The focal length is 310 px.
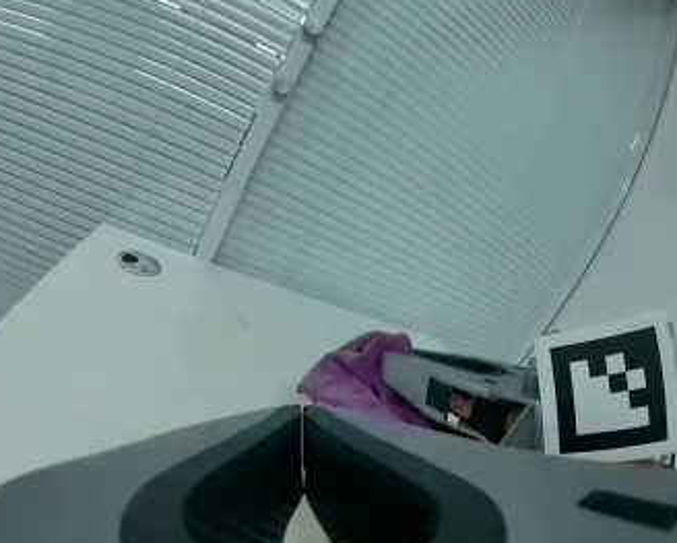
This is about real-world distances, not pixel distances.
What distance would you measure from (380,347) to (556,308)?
988 millimetres

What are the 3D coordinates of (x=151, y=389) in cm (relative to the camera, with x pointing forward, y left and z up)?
(25.5, 17.4, -11.4)

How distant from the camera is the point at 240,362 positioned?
36.1cm

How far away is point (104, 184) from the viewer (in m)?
0.436

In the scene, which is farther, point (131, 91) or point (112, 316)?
point (131, 91)

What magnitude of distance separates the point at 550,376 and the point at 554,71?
0.791 meters

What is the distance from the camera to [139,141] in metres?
0.426

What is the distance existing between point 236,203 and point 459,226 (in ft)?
1.624

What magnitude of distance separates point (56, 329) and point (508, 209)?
87.8 cm

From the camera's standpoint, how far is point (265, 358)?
1.297ft

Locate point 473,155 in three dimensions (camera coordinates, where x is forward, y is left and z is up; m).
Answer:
(0.627, -0.296, 0.247)

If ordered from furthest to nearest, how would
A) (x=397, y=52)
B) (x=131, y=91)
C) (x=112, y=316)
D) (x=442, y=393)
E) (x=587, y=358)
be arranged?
1. (x=397, y=52)
2. (x=131, y=91)
3. (x=112, y=316)
4. (x=442, y=393)
5. (x=587, y=358)

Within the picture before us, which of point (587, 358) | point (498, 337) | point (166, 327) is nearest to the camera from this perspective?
point (587, 358)

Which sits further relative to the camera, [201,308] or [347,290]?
[347,290]

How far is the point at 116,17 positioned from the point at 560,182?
1034 millimetres

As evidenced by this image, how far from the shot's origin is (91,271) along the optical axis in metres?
0.338

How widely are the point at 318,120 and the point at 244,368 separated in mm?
421

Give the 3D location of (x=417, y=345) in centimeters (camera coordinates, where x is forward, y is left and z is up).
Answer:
(73.9, -19.2, -18.0)

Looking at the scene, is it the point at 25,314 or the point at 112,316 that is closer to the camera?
the point at 25,314

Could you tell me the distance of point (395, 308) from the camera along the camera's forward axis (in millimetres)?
761

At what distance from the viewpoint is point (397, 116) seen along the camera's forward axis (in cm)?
54.6

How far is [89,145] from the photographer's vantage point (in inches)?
15.71

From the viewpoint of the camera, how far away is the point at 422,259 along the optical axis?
71.4 cm
